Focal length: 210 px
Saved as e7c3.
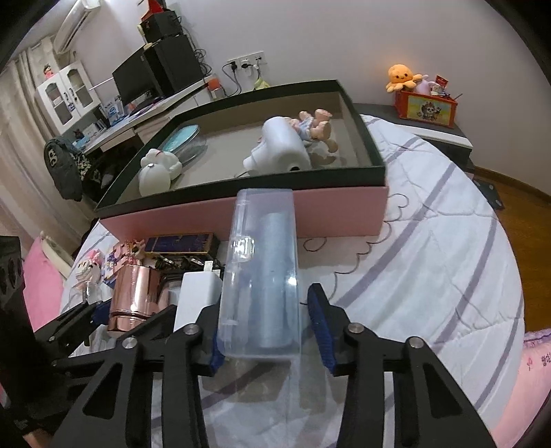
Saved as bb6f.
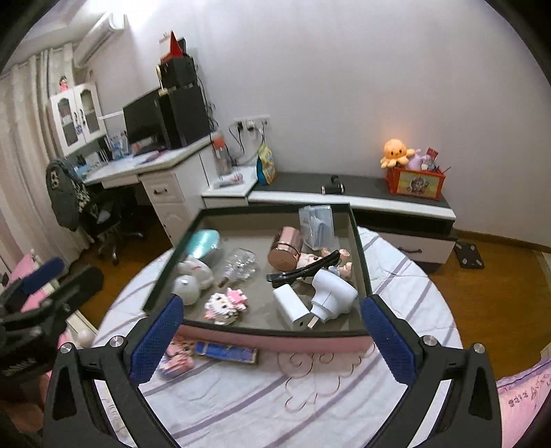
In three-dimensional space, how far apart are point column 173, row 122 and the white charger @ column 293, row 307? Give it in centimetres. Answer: It comes to 123.7 cm.
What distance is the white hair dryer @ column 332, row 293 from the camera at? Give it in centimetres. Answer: It's roughly 22.9 cm from the lens.
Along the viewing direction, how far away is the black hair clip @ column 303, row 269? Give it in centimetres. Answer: Depth: 25.7 cm.
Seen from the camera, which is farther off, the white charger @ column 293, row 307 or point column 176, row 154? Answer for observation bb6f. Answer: Point column 176, row 154 sits farther back.
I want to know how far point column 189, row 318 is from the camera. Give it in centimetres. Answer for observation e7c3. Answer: About 10.4 cm.
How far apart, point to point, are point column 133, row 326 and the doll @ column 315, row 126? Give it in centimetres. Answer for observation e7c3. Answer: My estimate is 22.4 cm.
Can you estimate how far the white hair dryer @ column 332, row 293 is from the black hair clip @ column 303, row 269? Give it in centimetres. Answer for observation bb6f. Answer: approx 4.8 cm
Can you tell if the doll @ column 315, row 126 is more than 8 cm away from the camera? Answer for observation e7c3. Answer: Yes
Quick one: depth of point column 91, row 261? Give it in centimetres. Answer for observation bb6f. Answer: Roughly 160.0 cm from the viewpoint.
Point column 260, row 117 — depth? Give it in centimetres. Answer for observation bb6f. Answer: Its depth is about 120.6 cm.
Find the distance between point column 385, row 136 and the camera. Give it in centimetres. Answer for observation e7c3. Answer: It's about 21.3 cm away.
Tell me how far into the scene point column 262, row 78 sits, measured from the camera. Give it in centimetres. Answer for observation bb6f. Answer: It's about 102.7 cm away.
